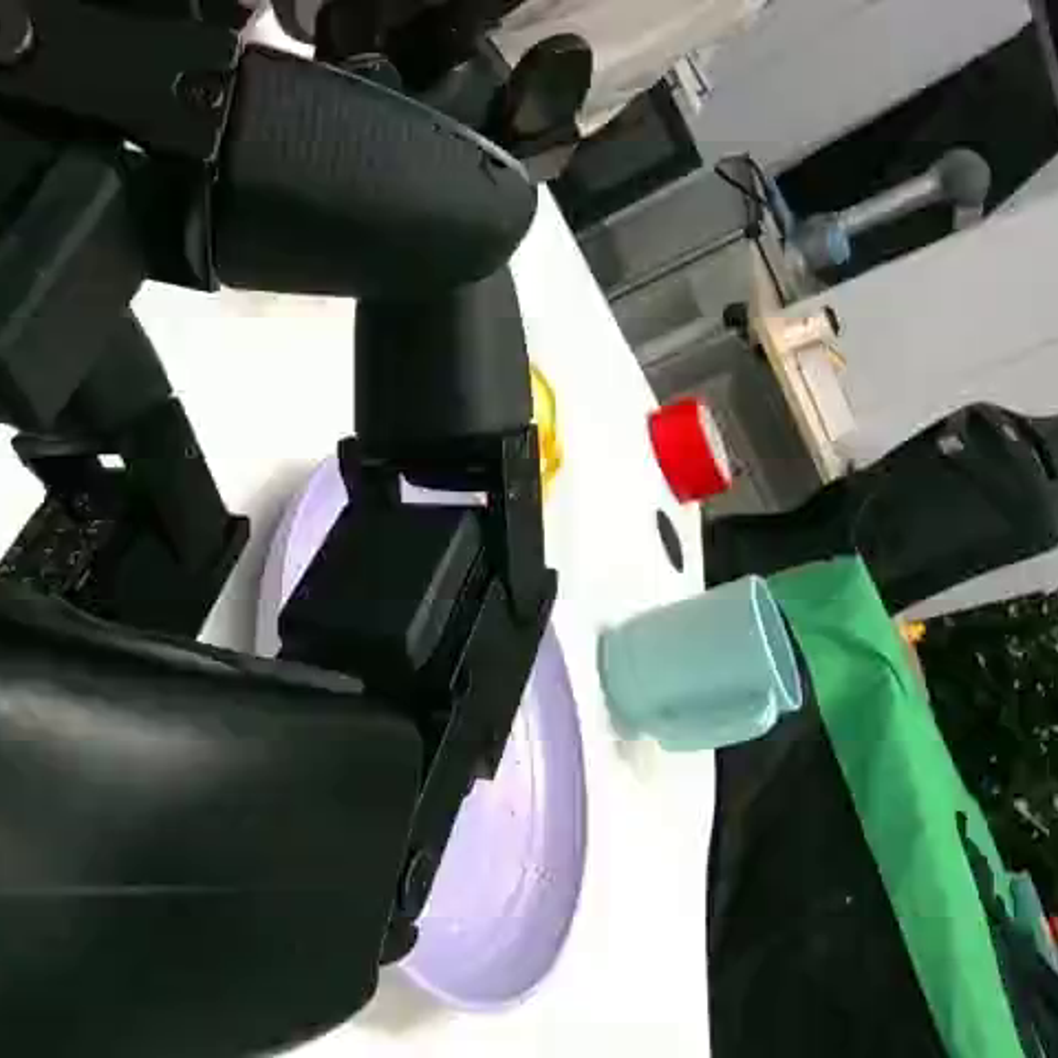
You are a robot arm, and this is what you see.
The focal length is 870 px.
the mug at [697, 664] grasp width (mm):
113
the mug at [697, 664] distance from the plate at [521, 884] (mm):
184
